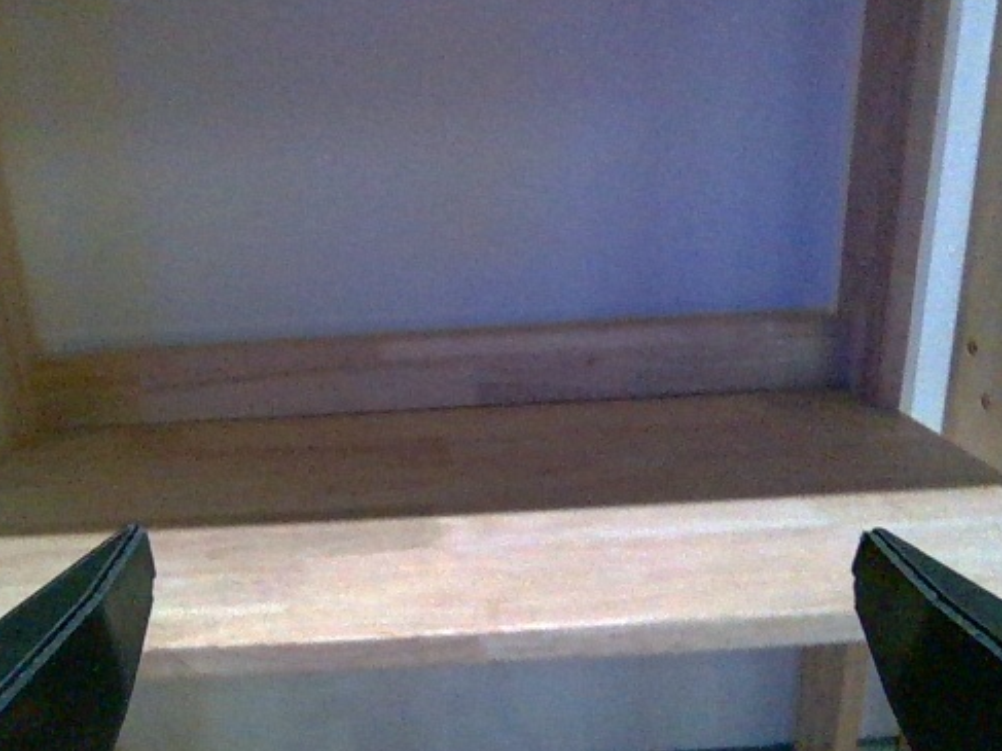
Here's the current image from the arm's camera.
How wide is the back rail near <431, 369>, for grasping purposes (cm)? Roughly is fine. 6
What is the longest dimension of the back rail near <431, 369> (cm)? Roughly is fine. 61
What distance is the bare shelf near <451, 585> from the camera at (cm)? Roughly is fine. 39
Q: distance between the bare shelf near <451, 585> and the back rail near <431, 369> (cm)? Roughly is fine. 25
